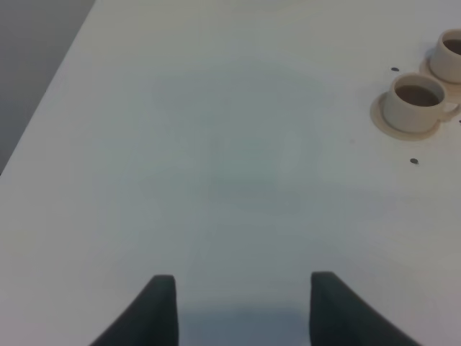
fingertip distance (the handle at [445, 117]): 0.332 meters
